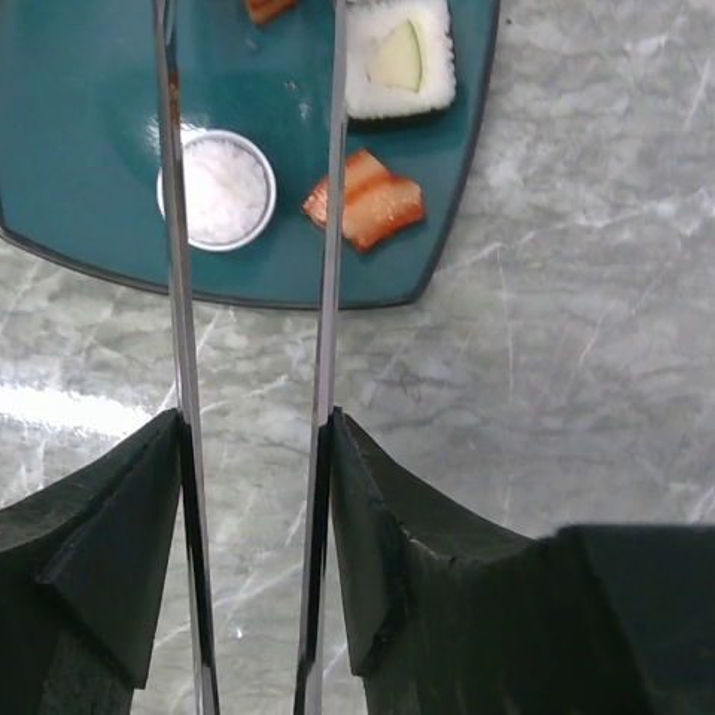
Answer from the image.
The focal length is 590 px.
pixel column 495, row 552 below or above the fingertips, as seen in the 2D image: below
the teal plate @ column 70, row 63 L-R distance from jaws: left 2.9 inches
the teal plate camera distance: 8.7 inches
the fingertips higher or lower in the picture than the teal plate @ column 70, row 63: lower
